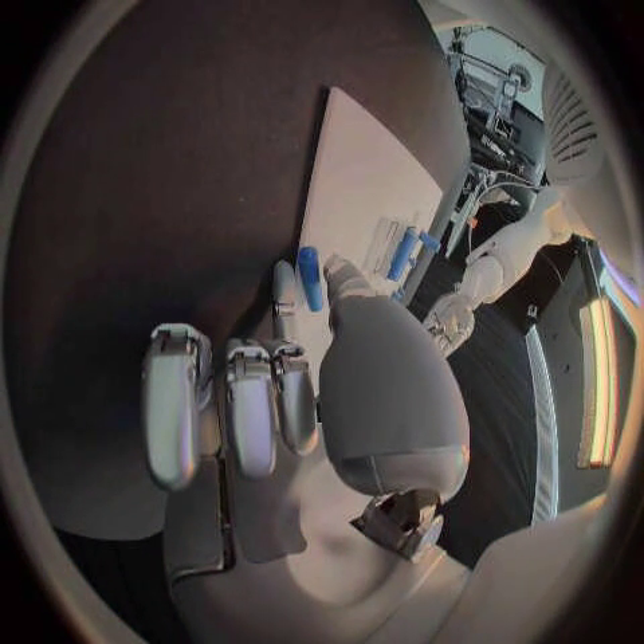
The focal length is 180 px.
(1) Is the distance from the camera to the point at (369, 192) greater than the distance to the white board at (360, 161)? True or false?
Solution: true
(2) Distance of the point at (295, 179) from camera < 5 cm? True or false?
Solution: false
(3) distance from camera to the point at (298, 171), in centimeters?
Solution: about 9 cm
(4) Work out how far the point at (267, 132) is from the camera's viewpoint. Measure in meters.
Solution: about 0.07 m
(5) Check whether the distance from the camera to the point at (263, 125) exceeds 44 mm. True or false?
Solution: true
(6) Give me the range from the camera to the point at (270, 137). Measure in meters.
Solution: about 0.07 m
